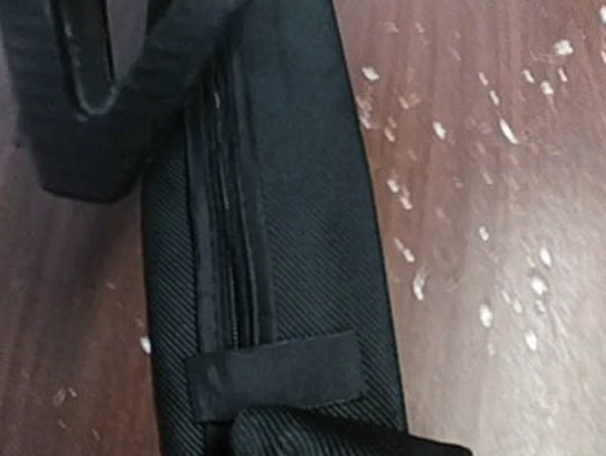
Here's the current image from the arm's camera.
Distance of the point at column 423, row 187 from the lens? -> around 13.9 centimetres
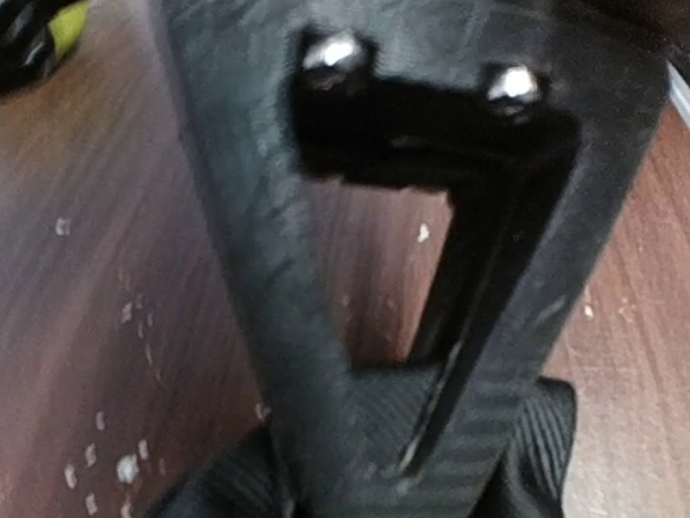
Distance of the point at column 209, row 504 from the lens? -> around 7.3 centimetres
